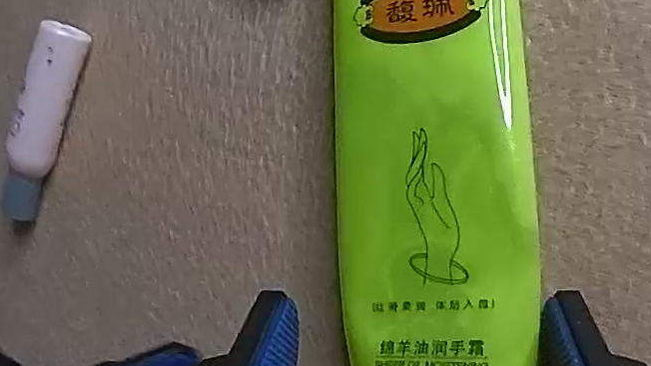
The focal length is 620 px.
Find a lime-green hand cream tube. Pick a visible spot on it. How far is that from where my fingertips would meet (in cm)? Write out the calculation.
Where the fingertips would meet: at (421, 317), depth ≈ 12.9 cm
Lime-green hand cream tube: at (438, 236), depth ≈ 12.2 cm
Ahead = object depth − fingertip depth = 12.2 − 12.9 = -0.7 cm
Right of the fingertips ≈ 0.3 cm
Down from the fingertips ≈ -1.9 cm
Distance = √(ahead² + right² + down²) = √((-0.7)² + 0.3² + (-1.9)²) = 2.0 cm
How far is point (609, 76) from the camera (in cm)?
12.5
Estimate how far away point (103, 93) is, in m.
0.191
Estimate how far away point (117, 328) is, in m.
0.179
